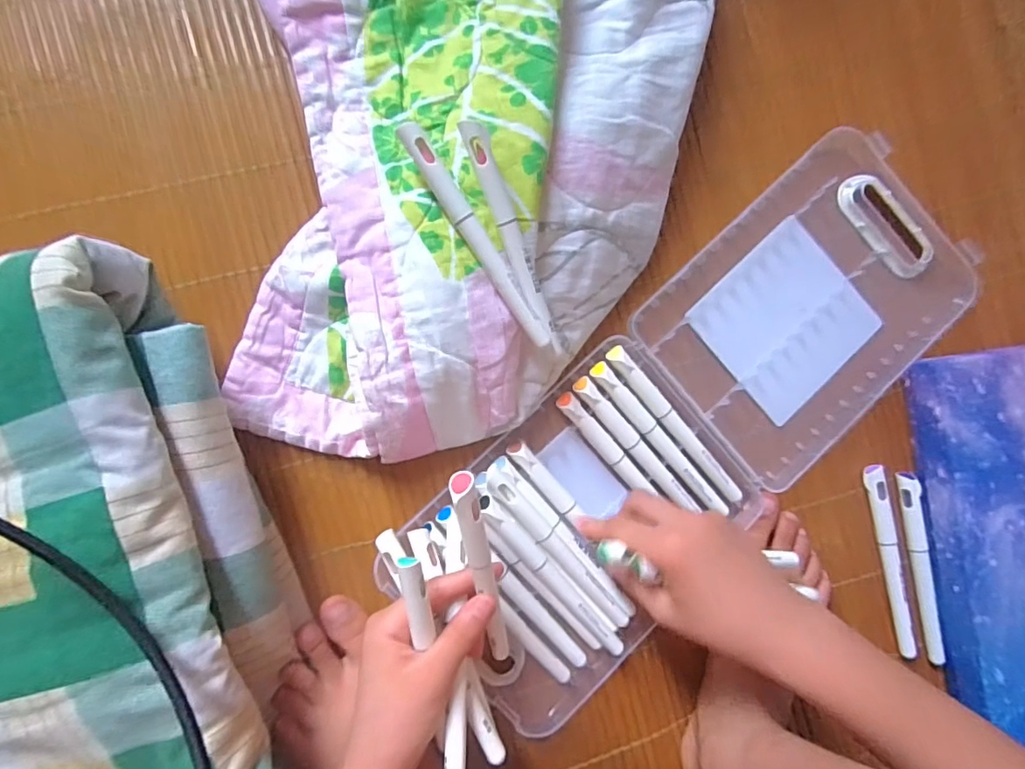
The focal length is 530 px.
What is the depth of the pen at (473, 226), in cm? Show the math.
Edges: (402, 124), (546, 346)
Actual size parallel to the image plane ≈ 13.9 cm
Apparent size = sqrt((546 - 402)^2 + (346 - 124)^2) = 265 px
Distance = focal length * actual size / apparent size = 530 * 13.9 / 265 = 27.8 cm
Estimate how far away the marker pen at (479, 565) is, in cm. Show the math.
Edges: (458, 470), (503, 660)
Actual size parallel to the image plane ≈ 10.1 cm
Apparent size = sqrt((503 - 458)^2 + (660 - 470)^2) = 195 px
Distance = focal length * actual size / apparent size = 530 * 10.1 / 195 = 27.5 cm
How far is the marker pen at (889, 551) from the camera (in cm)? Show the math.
Edges: (871, 464), (913, 660)
Actual size parallel to the image plane ≈ 13.7 cm
Apparent size = sqrt((913 - 871)^2 + (660 - 464)^2) = 200 px
Distance = focal length * actual size / apparent size = 530 * 13.7 / 200 = 36.3 cm
